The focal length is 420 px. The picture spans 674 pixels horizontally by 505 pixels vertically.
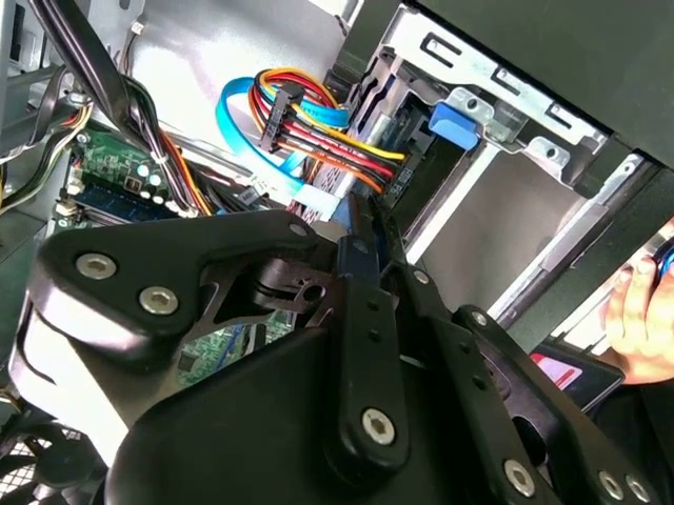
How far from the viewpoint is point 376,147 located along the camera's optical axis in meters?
0.145

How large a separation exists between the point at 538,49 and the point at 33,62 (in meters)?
0.287

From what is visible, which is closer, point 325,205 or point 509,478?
point 509,478

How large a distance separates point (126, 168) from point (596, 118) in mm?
280

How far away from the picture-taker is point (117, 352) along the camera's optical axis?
0.220 feet

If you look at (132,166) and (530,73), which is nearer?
(530,73)

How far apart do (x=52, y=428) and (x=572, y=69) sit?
40.8 centimetres

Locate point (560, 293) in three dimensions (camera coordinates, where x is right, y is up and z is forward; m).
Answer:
(0.088, -0.017, 0.162)

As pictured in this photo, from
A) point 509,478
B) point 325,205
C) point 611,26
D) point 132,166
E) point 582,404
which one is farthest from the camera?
point 582,404

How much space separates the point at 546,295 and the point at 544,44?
92 mm

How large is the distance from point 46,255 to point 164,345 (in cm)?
2.5

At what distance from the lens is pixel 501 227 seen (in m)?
0.224

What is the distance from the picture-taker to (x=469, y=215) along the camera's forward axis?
26.2cm

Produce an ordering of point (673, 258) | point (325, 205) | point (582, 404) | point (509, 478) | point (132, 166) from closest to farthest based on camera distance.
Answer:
point (509, 478), point (325, 205), point (132, 166), point (673, 258), point (582, 404)

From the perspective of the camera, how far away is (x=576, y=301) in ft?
0.541

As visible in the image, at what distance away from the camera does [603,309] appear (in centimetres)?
40.0

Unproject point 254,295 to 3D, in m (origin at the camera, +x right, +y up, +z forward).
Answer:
(-0.021, -0.012, 0.109)

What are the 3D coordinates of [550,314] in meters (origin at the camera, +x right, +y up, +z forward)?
(0.087, -0.026, 0.168)

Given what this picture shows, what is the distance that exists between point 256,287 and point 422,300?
0.146 ft

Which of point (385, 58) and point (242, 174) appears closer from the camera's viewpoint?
point (385, 58)

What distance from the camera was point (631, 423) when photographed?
0.487 meters

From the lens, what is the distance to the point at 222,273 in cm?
9.1

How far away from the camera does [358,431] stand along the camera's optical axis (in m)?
0.062
